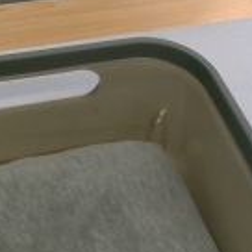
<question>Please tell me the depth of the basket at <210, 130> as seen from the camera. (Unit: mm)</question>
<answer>~215 mm</answer>
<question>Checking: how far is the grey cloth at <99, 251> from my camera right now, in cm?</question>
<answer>~19.2 cm</answer>
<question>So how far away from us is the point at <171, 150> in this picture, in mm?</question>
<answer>~267 mm</answer>
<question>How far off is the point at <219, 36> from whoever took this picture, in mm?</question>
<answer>~374 mm</answer>
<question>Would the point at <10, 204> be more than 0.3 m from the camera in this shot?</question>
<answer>Nope</answer>
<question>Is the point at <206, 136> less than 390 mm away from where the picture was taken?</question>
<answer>Yep</answer>
